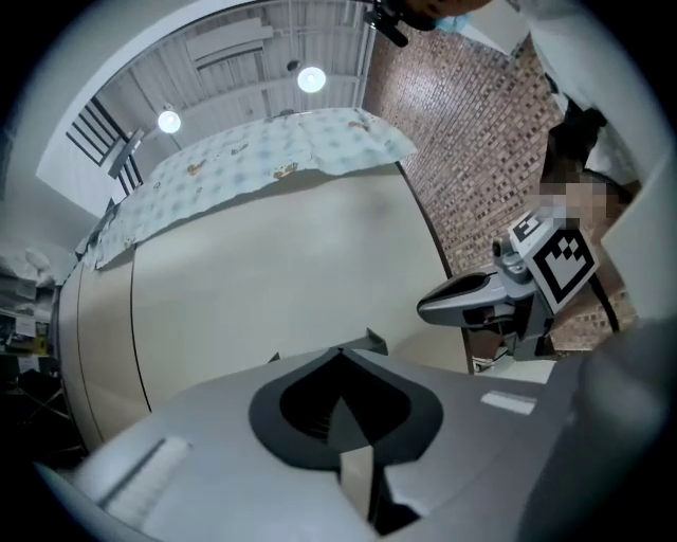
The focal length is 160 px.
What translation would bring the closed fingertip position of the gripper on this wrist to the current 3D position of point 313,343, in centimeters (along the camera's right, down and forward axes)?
(-5.2, 8.6, 16.9)

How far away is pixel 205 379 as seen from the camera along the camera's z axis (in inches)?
9.67

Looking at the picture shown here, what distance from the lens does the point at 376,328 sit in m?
0.291

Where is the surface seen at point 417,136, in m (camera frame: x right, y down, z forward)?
(1.169, -1.947, 1.776)

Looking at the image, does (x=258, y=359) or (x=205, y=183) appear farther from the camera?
(x=205, y=183)

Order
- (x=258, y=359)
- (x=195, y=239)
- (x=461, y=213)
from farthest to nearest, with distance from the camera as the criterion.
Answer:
(x=461, y=213)
(x=195, y=239)
(x=258, y=359)

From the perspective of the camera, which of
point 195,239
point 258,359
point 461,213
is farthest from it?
point 461,213

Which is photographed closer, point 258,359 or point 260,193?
point 258,359

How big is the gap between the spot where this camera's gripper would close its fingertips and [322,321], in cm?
19.0

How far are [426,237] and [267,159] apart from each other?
0.464 meters

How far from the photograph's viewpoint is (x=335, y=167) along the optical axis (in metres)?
0.374

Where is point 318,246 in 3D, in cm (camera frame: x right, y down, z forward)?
(-3.8, -4.8, 32.8)

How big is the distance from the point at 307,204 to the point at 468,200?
1987 mm

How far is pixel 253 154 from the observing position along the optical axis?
1.221 ft

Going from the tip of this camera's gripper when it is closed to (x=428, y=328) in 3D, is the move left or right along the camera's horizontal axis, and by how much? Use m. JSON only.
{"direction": "right", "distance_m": 0.183}

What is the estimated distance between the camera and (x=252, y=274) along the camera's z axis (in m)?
0.307

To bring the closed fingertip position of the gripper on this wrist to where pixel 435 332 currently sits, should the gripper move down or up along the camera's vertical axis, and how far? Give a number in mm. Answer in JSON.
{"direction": "down", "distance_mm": 82}

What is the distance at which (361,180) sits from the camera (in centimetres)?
37.8

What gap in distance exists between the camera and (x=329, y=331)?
286 mm

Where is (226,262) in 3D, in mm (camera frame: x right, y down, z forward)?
(-244, -16, 311)

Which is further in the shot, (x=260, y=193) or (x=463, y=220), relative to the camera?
(x=463, y=220)

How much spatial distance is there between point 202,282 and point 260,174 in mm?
298

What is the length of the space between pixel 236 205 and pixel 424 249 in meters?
0.468

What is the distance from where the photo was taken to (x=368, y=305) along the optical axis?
0.989ft

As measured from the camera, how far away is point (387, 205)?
1.185 feet

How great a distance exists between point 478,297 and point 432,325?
0.696 feet

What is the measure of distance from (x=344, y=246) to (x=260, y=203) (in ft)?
0.752
